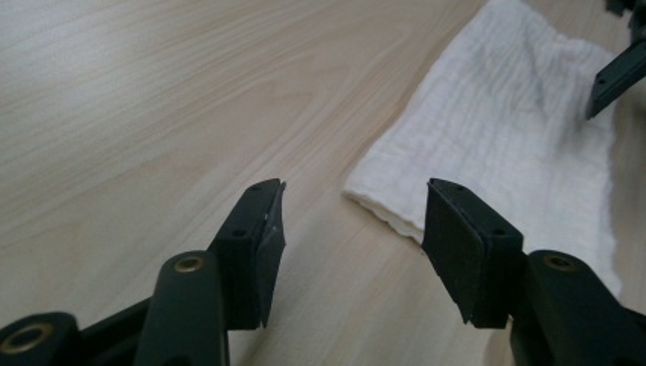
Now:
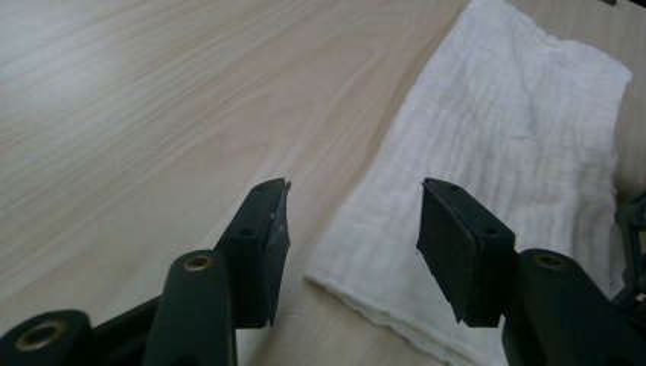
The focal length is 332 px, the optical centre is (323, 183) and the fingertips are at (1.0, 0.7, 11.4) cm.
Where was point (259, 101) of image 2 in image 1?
[304, 61]
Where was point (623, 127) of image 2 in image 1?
[622, 114]
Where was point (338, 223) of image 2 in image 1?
[372, 154]
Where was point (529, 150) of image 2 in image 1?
[536, 120]
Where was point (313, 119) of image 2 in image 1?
[349, 79]
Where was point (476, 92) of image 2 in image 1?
[491, 70]
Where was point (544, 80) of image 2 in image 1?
[553, 69]
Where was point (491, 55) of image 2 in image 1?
[506, 43]
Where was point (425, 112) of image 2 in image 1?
[447, 79]
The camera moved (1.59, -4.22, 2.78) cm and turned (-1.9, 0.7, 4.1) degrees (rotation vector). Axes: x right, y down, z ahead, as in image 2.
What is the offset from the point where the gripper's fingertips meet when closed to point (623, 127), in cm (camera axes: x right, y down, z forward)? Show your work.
In image 1: (622, 114)
Lens distortion: small
Corrected for the turn = (622, 114) rotated by (1.9, -0.7, -4.1) degrees = (611, 82)
Parallax in y = 82 - 127 = -45 px
Pixels from centre = 82 - 183 = -101 px
Depth = (focal length · move down - pixels from centre · move ahead) / parallax = (332 · (-4.22) - (-101) · 2.78) / (-45) = (-1401.04 - (-280.78)) / (-45) = -1120.26 / (-45) = 24.9 cm
Right of the camera ≈ 22.8 cm
Down from the camera ≈ -4.2 cm
From the fingertips = (right, down, depth) - fingertips = (22.8, -4.2, 24.9) - (1.0, 0.7, 11.4) = (21.8, -4.9, 13.5) cm
Between the fingers? no
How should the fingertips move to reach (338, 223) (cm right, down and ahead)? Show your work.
In image 1: (372, 154)
Lens distortion: small
Corrected for the turn = (372, 154) rotated by (1.9, -0.7, -4.1) degrees = (365, 140)
Parallax in y = 140 - 223 = -83 px
Pixels from centre = 140 - 183 = -43 px
Depth = (focal length · move down - pixels from centre · move ahead) / parallax = (332 · (-4.22) - (-43) · 2.78) / (-83) = (-1401.04 - (-119.54)) / (-83) = -1281.5 / (-83) = 15.4 cm
Right of the camera = (x - centre x) · depth / focal length = (338 - 323) · 15.4 / 332 = 0.7 cm
Down from the camera = (y - centre y) · depth / focal length = (223 - 183) · 15.4 / 332 = 1.9 cm
From the fingertips = (right, down, depth) - fingertips = (0.7, 1.9, 15.4) - (1.0, 0.7, 11.4) = (-0.3, 1.2, 4.0) cm
Between the fingers? no
